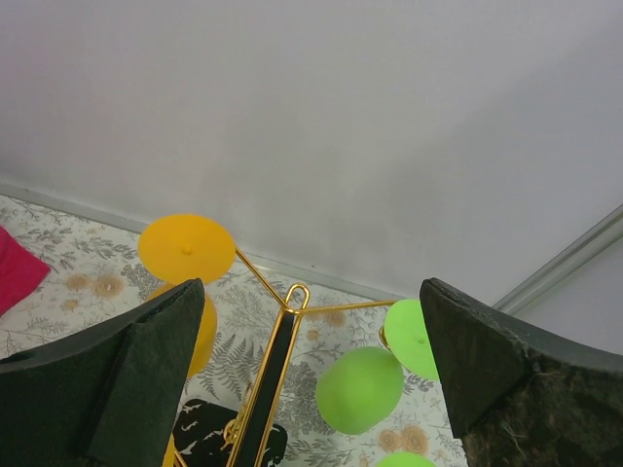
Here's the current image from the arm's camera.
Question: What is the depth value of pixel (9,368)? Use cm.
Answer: Roughly 6.3 cm from the viewpoint.

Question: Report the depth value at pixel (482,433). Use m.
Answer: Maybe 0.096 m.

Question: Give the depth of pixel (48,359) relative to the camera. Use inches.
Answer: Depth: 2.7 in.

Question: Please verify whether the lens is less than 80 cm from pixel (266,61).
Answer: Yes

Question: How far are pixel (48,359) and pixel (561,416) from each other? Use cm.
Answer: Looks like 9.2 cm.

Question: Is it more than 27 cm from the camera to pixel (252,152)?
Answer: Yes

